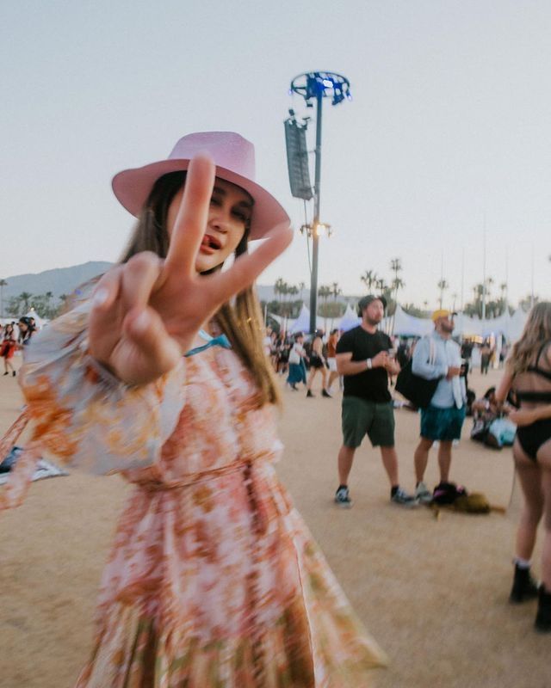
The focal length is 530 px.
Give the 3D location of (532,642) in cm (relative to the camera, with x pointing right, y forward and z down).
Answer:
(130, 266, 152)

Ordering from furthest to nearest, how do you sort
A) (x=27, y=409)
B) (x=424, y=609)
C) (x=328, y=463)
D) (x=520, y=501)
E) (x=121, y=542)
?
1. (x=328, y=463)
2. (x=520, y=501)
3. (x=424, y=609)
4. (x=121, y=542)
5. (x=27, y=409)

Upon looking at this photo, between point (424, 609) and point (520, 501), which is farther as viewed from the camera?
point (520, 501)

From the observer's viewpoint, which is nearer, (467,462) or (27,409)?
(27,409)

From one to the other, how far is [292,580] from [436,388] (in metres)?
4.10

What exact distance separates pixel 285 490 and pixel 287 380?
13.3 metres

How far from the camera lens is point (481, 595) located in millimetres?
3131

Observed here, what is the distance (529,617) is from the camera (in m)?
2.92

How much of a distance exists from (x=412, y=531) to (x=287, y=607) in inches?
127

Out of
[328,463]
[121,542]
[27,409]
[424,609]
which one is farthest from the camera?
[328,463]

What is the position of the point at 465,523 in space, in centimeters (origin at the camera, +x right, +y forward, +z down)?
(155, 429, 146)

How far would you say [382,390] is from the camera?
16.0 ft

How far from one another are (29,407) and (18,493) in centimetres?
19

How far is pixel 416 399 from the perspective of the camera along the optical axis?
5.08 metres

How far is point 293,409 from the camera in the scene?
10461mm

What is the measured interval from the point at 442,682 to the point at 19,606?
2206 mm

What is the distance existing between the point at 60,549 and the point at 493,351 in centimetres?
2826

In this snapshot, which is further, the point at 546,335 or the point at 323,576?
the point at 546,335

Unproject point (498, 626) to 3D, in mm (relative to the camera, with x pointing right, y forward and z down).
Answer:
(1189, 2809, 1511)

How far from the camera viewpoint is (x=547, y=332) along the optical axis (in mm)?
3150

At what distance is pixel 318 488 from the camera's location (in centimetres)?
528

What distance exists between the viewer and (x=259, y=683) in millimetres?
1129

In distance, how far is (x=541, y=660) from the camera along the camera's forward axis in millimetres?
2516
